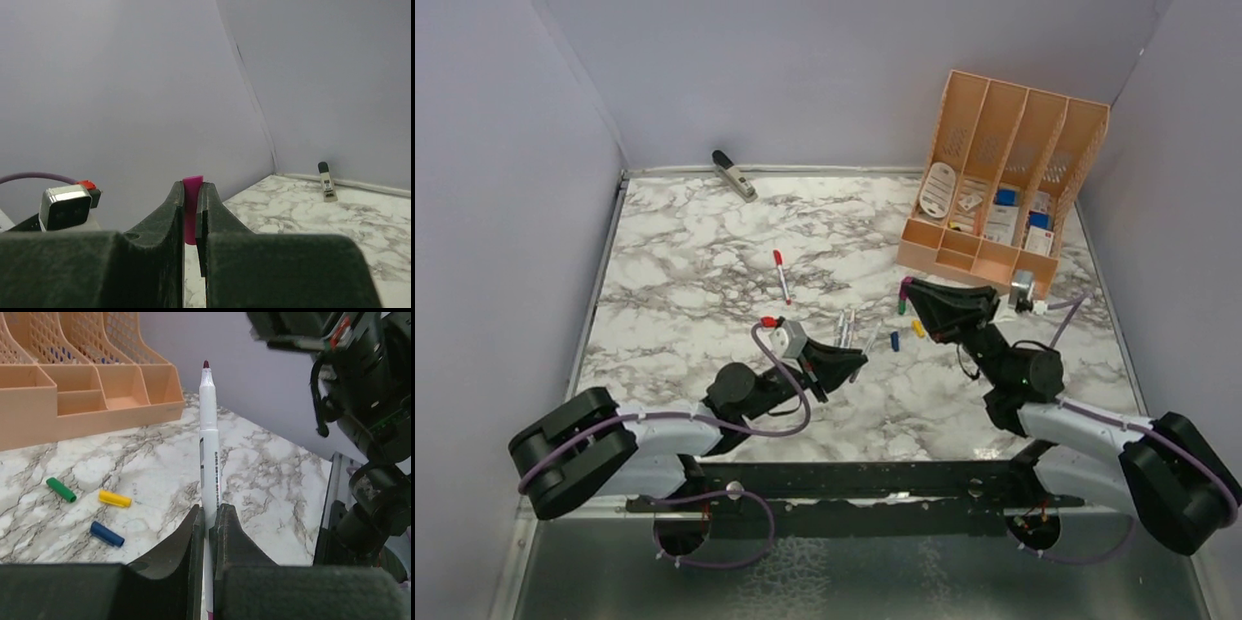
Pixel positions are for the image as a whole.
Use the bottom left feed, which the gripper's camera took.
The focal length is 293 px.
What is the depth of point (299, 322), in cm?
17.0
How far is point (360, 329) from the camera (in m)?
0.182
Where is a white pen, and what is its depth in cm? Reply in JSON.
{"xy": [210, 457], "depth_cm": 14.0}
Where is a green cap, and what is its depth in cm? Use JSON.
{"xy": [60, 489], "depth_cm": 35.1}
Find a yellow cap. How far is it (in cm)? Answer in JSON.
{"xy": [115, 498], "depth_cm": 37.0}
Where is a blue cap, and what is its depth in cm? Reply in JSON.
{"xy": [107, 534], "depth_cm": 32.5}
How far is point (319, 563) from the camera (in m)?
0.407
